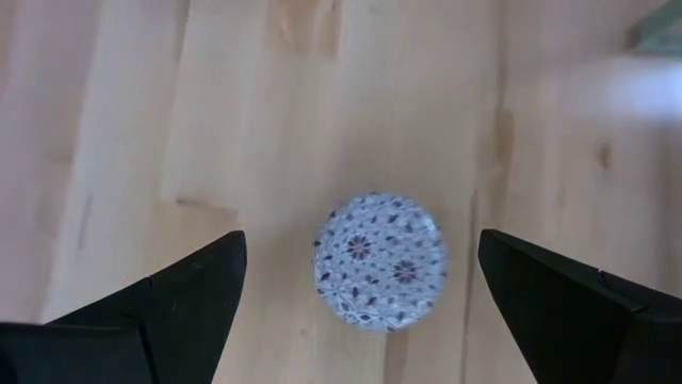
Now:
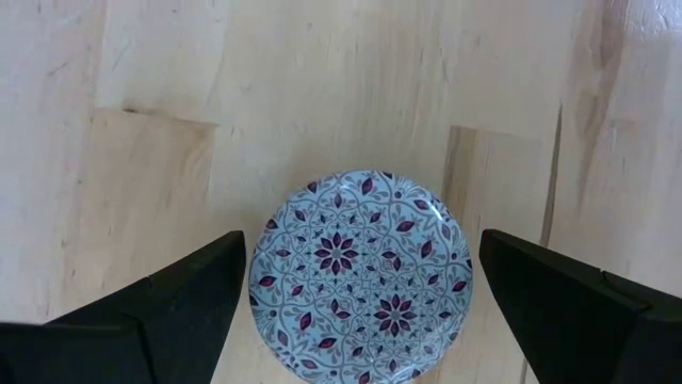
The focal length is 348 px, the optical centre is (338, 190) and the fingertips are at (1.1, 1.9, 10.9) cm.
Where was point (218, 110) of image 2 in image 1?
[239, 199]
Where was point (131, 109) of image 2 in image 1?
[181, 200]
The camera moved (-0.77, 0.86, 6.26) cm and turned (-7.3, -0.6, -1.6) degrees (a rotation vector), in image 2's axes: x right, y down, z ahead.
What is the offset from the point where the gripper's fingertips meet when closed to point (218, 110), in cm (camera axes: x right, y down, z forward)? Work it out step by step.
In image 1: (239, 199)
Lens distortion: small
With the camera's turn undone = (239, 199) rotated by (7.3, 0.6, 1.6) degrees = (243, 152)
Parallax in y = 152 - 110 = 42 px
Pixels from centre = 152 - 190 = -38 px
Depth = (focal length * move down - pixels from centre * move ahead) / parallax = (348 * 0.86 - (-38) * 6.26) / 42 = (299.28 - (-237.88)) / 42 = 537.16 / 42 = 12.8 cm
Right of the camera = (x - centre x) * depth / focal length = (218 - 338) * 12.8 / 348 = -4.4 cm
Down from the camera = (y - centre y) * depth / focal length = (110 - 190) * 12.8 / 348 = -2.9 cm
From the fingertips = (right, down, depth) - fingertips = (-4.4, -2.9, 12.8) - (1.1, 1.9, 10.9) = (-5.5, -4.8, 1.9) cm
Between the fingers? no
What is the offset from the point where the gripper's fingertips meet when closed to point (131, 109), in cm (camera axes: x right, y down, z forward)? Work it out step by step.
In image 1: (181, 200)
Lens distortion: small
With the camera's turn undone = (181, 200) rotated by (7.3, 0.6, 1.6) degrees = (185, 151)
Parallax in x = 185 - 131 = 54 px
Pixels from centre = 185 - 338 = -153 px
Depth = (focal length * move right - pixels from centre * move ahead) / parallax = (348 * (-0.77) - (-153) * 6.26) / 54 = (-267.96 - (-957.78)) / 54 = 689.82 / 54 = 12.8 cm
Right of the camera = (x - centre x) * depth / focal length = (131 - 338) * 12.8 / 348 = -7.6 cm
Down from the camera = (y - centre y) * depth / focal length = (109 - 190) * 12.8 / 348 = -3.0 cm
From the fingertips = (right, down, depth) - fingertips = (-7.6, -3.0, 12.8) - (1.1, 1.9, 10.9) = (-8.7, -4.9, 1.9) cm
Between the fingers? no
